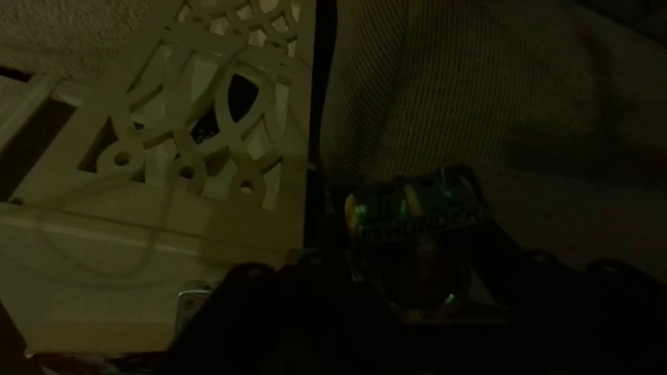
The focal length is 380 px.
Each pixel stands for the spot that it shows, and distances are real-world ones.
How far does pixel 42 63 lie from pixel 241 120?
0.79m

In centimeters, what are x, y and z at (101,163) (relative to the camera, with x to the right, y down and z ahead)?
(-21.2, -2.4, 34.8)

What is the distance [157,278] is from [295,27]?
500 mm

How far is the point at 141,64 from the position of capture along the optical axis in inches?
18.40

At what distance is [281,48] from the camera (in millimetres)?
607

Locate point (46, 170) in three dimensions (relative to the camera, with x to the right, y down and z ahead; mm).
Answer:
(-243, -16, 322)

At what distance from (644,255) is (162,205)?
0.48 metres

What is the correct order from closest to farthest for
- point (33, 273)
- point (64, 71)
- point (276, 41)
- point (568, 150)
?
point (33, 273)
point (568, 150)
point (276, 41)
point (64, 71)

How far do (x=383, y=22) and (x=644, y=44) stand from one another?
366 millimetres

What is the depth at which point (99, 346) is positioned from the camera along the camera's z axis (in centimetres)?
38.6

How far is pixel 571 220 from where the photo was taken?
1.273ft

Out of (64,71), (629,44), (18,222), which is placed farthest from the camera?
(64,71)

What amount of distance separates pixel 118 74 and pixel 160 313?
0.27m

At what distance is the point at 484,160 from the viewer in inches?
14.67

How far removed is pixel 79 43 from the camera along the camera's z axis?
0.90 m

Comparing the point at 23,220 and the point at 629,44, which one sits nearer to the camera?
the point at 23,220

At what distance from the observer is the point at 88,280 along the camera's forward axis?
1.096 ft

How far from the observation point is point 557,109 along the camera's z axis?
15.23 inches

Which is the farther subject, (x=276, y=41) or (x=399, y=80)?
(x=276, y=41)

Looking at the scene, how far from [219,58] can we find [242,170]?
211 millimetres

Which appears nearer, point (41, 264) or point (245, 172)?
point (41, 264)

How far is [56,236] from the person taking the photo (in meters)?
0.29

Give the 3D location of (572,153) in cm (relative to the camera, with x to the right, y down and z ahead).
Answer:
(23.9, -3.5, 38.3)
